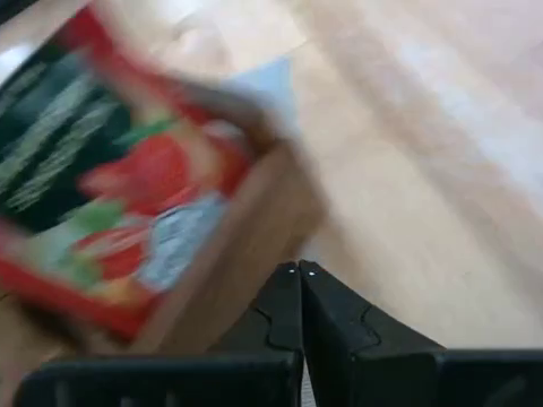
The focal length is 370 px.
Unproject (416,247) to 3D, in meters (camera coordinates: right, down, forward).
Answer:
(0.053, 0.016, 0.135)

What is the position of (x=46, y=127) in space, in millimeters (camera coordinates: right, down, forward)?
(-68, -23, 108)

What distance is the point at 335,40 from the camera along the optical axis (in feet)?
0.667

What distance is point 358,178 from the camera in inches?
6.19

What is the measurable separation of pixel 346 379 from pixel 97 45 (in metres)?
0.118

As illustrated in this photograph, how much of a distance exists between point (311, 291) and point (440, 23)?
0.543 ft

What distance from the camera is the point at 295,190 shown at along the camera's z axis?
0.161 m

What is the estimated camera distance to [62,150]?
111mm

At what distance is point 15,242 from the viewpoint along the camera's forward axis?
0.346ft

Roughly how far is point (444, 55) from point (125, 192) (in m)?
0.154

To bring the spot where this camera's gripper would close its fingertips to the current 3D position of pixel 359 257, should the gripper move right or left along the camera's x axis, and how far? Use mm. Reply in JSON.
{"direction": "right", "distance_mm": 27}

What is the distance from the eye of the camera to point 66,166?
11.2cm

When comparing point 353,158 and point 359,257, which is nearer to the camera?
point 359,257

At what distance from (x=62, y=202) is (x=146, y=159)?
0.030m

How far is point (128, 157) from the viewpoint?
0.404 feet

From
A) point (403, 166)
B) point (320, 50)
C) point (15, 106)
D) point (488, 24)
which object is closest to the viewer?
point (15, 106)

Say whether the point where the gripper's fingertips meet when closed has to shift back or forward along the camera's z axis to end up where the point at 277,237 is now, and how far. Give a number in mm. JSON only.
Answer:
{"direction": "forward", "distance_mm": 44}

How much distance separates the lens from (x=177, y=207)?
0.135 metres

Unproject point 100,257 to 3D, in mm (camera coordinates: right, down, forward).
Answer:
(-58, 18, 120)

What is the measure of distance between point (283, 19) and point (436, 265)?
0.577 ft

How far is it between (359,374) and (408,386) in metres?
0.017

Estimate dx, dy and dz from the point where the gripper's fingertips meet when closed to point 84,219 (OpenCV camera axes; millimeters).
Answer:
(-67, -15, 7)

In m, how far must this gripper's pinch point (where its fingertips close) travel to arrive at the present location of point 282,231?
0.046

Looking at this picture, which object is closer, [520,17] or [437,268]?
[437,268]

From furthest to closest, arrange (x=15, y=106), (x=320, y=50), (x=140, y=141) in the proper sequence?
(x=320, y=50) → (x=140, y=141) → (x=15, y=106)

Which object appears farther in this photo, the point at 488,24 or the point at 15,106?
the point at 488,24

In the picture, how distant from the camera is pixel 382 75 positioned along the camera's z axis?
0.589 ft
